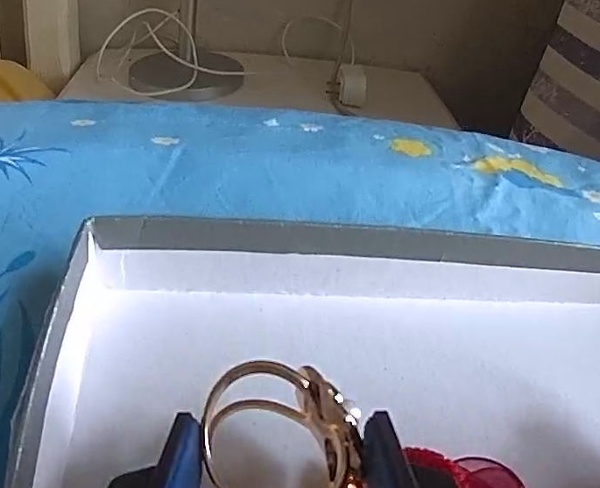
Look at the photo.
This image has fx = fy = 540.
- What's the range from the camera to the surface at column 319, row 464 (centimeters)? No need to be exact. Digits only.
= 15
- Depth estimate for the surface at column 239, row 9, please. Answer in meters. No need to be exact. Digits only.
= 0.74
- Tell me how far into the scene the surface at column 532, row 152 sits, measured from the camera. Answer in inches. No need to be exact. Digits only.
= 13
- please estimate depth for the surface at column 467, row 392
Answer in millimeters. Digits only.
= 174
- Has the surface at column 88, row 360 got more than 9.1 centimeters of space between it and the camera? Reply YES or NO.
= YES
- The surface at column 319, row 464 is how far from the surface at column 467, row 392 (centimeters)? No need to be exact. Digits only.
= 6
